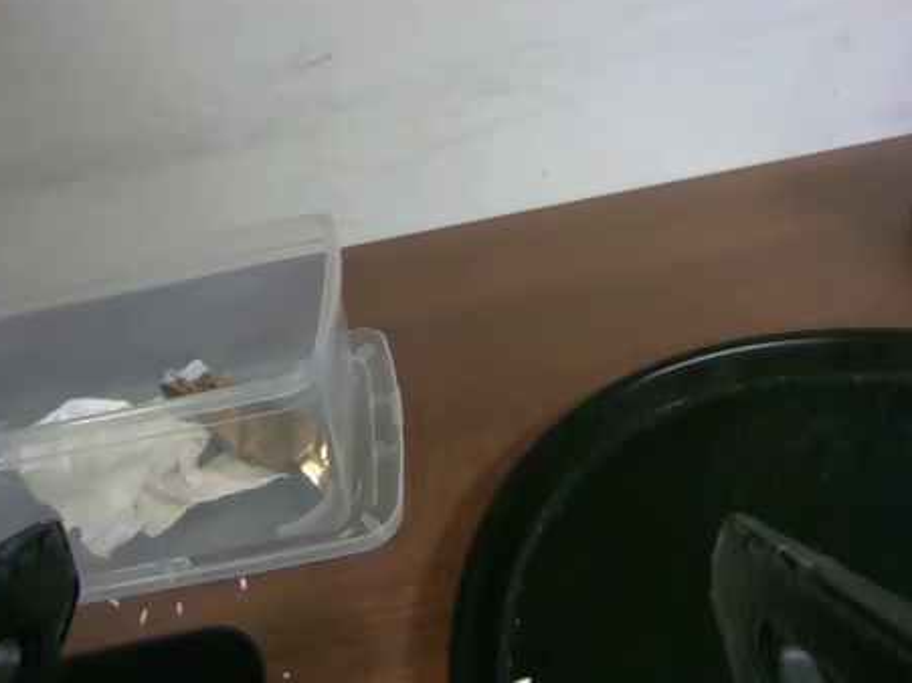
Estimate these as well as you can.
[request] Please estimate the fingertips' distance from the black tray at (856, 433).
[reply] Around 12.4 inches.
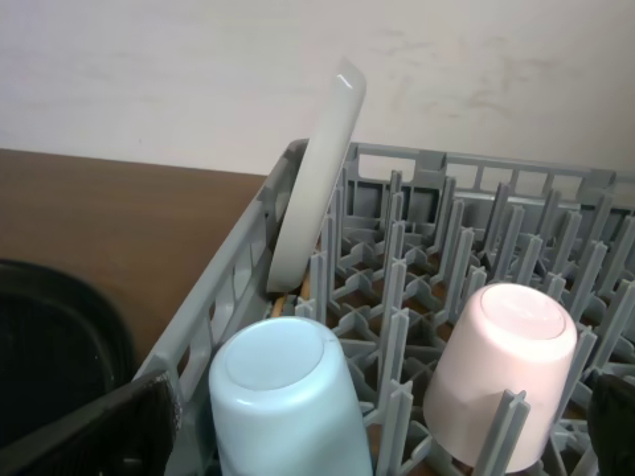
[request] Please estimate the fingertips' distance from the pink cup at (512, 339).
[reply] Around 5.1 inches.
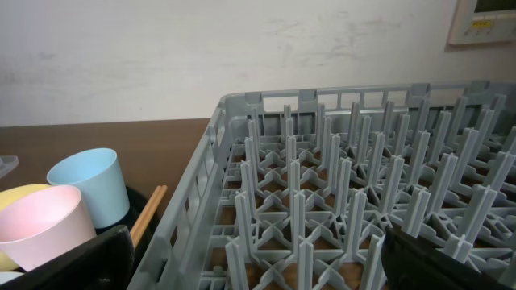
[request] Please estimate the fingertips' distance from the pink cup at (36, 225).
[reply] Around 11.8 inches.
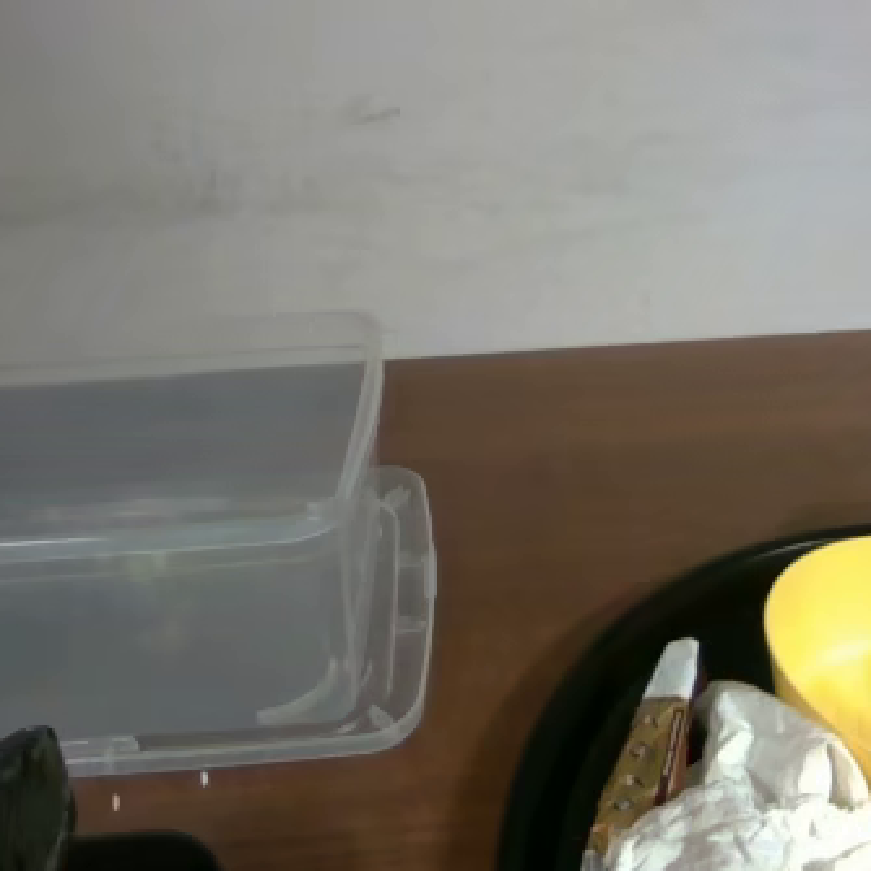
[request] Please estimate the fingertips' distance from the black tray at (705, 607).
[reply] Around 11.1 inches.
